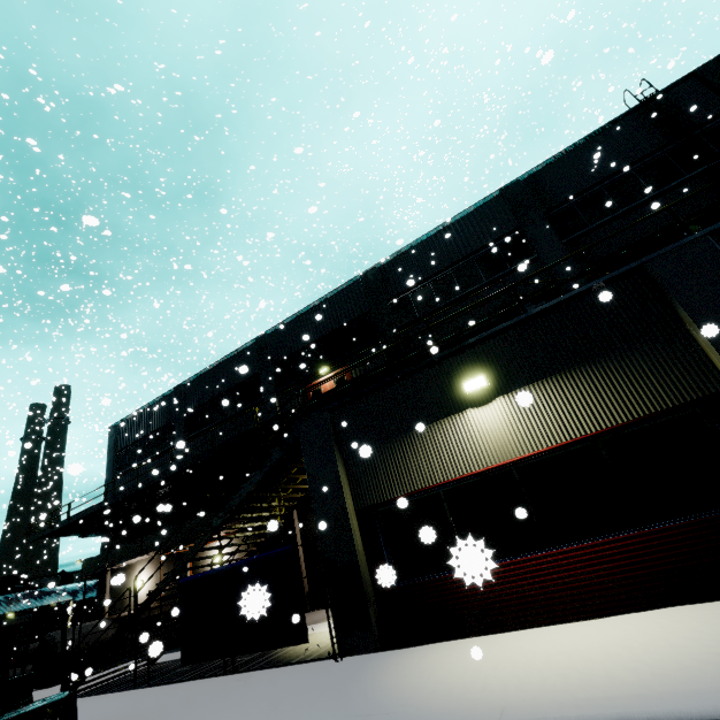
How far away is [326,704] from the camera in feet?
16.0

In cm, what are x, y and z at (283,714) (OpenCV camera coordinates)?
(-103, 474, 491)

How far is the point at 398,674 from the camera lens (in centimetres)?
525

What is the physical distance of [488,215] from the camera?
1775 centimetres

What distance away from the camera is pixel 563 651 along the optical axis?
14.7 ft

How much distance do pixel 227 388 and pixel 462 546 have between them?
23.8 metres

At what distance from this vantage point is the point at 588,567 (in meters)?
5.95

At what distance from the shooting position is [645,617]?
16.0 feet

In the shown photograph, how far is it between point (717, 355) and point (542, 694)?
5.44 meters

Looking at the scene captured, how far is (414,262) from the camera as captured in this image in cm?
1911

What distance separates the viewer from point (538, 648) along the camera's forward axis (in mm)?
4787

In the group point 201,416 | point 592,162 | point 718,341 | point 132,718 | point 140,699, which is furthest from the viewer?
point 201,416

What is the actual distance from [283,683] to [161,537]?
1819 cm

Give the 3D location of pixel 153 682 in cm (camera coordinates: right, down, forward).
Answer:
(-584, 911, 1033)

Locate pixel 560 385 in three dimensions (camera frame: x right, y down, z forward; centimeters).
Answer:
(373, 48, 689)

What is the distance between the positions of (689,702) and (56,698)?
7.43 meters

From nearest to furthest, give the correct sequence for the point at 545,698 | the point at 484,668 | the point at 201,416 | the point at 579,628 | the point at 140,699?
the point at 545,698 < the point at 484,668 < the point at 579,628 < the point at 140,699 < the point at 201,416

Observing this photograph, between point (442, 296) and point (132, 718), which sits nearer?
point (132, 718)

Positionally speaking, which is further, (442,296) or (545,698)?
(442,296)

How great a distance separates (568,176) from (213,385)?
22850 mm

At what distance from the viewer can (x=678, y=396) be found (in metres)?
6.00

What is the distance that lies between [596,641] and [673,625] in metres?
0.89
